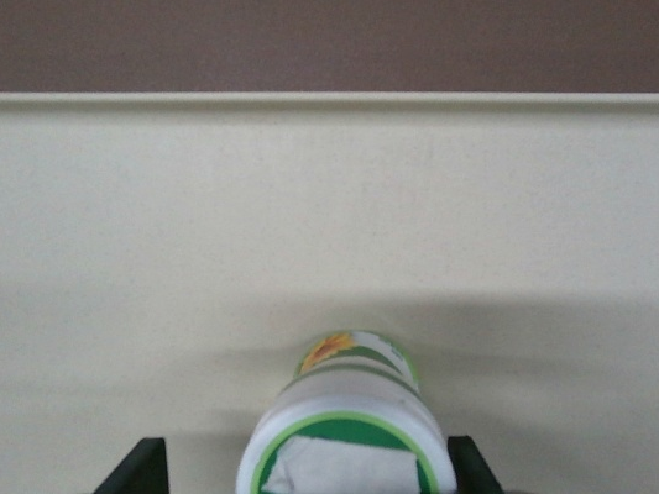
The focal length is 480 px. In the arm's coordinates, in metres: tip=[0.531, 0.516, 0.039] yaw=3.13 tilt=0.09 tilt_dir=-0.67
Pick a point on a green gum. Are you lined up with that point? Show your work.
Green gum: pixel (346, 474)
Going straight down, the gripper lands at: (309, 440)
Error right in the picture ~ 0.015 m
Error up in the picture ~ 0.008 m (measured parallel to the ground, though from here the point appears below the landing spot)
Picture right, in the arm's axes = (cos(yaw), sin(yaw)) = (cos(3.13), sin(3.13)) = (-1.000, 0.012)
Picture up, in the arm's axes = (-sin(yaw), cos(yaw)) = (-0.012, -1.000)
Move = error right * picture right + error up * picture up = 0.015 * (-1.000, 0.012) + 0.008 * (-0.012, -1.000) = (-0.015, -0.008) m
New position = tip + move = (0.531, 0.516) + (-0.015, -0.008) = (0.516, 0.508) m
Length of the move = sqrt((-0.015)**2 + (-0.008)**2) = 0.017 m
Lined up (within 0.02 m)? 0.017 < 0.02, so yes
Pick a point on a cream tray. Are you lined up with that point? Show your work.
Cream tray: pixel (124, 227)
Going straight down, the gripper lands at: (309, 440)
Error right in the picture ~ -0.083 m
Error up in the picture ~ 0.071 m
Picture right, in the arm's axes = (cos(yaw), sin(yaw)) = (cos(3.13), sin(3.13)) = (-1.000, 0.012)
Picture up, in the arm's axes = (-sin(yaw), cos(yaw)) = (-0.012, -1.000)
Move = error right * picture right + error up * picture up = -0.083 * (-1.000, 0.012) + 0.071 * (-0.012, -1.000) = (0.082, -0.072) m
New position = tip + move = (0.531, 0.516) + (0.082, -0.072) = (0.613, 0.444) m
Length of the move = sqrt(0.082**2 + (-0.072)**2) = 0.109 m
Lined up (within 0.02 m)? 0.109 >= 0.02, so no
